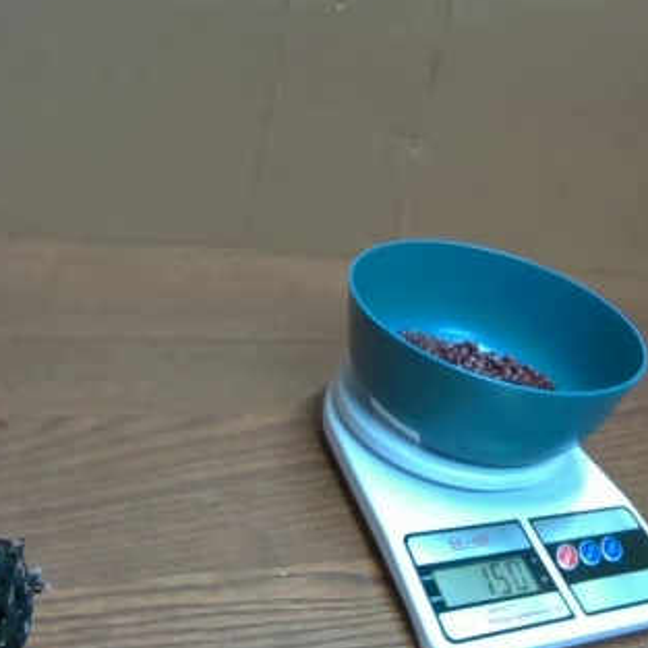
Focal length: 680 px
For the blue bowl, the width is 14 centimetres.
Between the blue bowl at (x=481, y=415) and the display at (x=499, y=576), the distance is 8 centimetres.
The camera sees the display at a depth of 32 centimetres.
